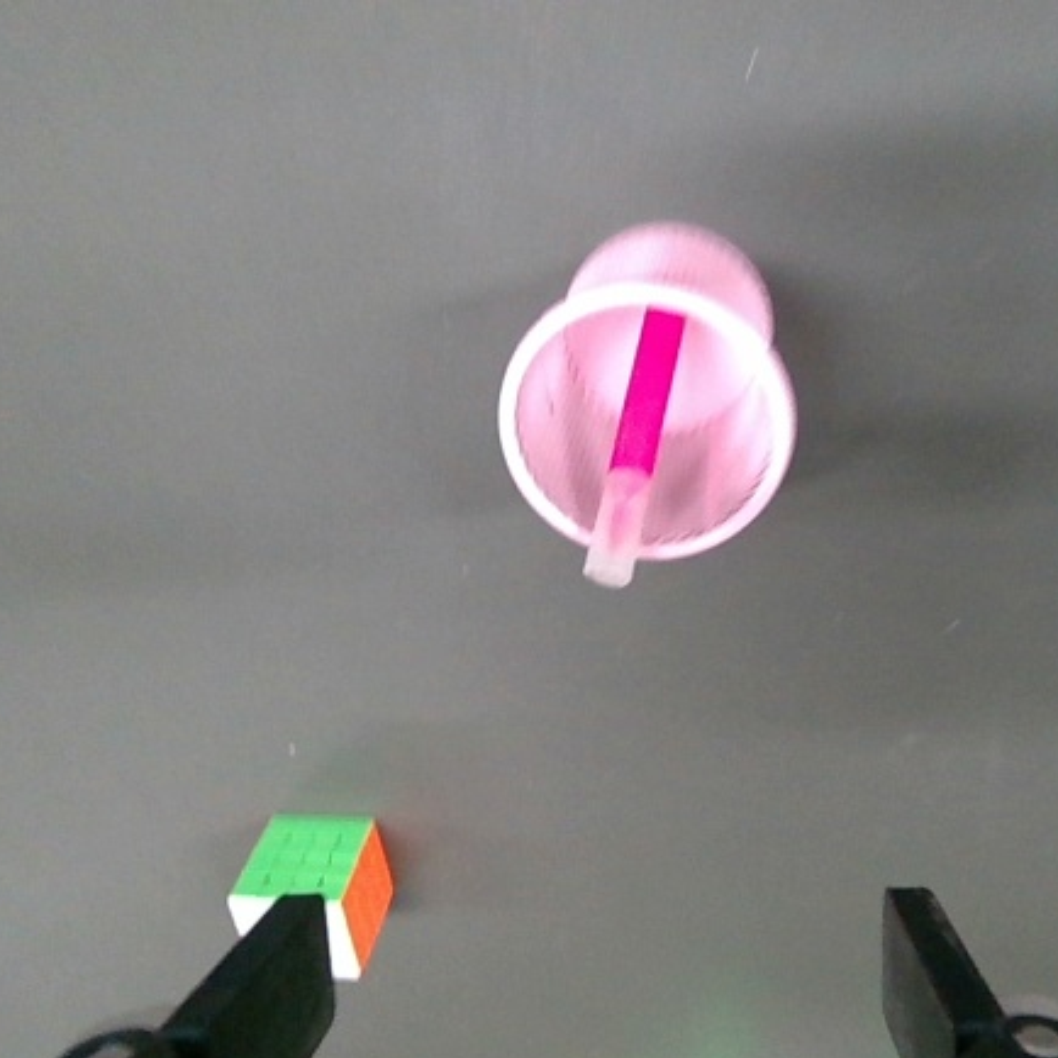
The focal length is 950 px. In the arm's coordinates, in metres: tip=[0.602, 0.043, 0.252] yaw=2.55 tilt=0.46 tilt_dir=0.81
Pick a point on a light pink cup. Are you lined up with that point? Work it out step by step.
Light pink cup: pixel (725, 449)
Going straight down, the gripper lands at: (690, 450)
Gap right in the picture ~ 0.013 m
Gap up in the picture ~ 0.004 m
Picture right, in the arm's axes = (cos(yaw), sin(yaw)) = (cos(2.55), sin(2.55)) = (-0.830, 0.558)
Picture up, in the arm's axes = (-sin(yaw), cos(yaw)) = (-0.558, -0.830)
Move = gap right * picture right + gap up * picture up = 0.013 * (-0.830, 0.558) + 0.004 * (-0.558, -0.830) = (-0.013, 0.004) m
Goal = tip + move = (0.602, 0.043) + (-0.013, 0.004) = (0.589, 0.047) m
Length of the move = sqrt((-0.013)**2 + 0.004**2) = 0.014 m
Lined up (within 0.02 m)? 0.014 < 0.02, so yes
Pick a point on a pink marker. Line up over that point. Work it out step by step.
Pink marker: pixel (639, 437)
Going straight down, the gripper lands at: (690, 450)
Gap right in the picture ~ -0.013 m
Gap up in the picture ~ 0.025 m
Picture right, in the arm's axes = (cos(yaw), sin(yaw)) = (cos(2.55), sin(2.55)) = (-0.830, 0.558)
Picture up, in the arm's axes = (-sin(yaw), cos(yaw)) = (-0.558, -0.830)
Move = gap right * picture right + gap up * picture up = -0.013 * (-0.830, 0.558) + 0.025 * (-0.558, -0.830) = (-0.003, -0.028) m
Goal = tip + move = (0.602, 0.043) + (-0.003, -0.028) = (0.599, 0.015) m
Length of the move = sqrt((-0.003)**2 + (-0.028)**2) = 0.028 m
Lined up to begin with (within 0.02 m)? 0.028 >= 0.02, so no
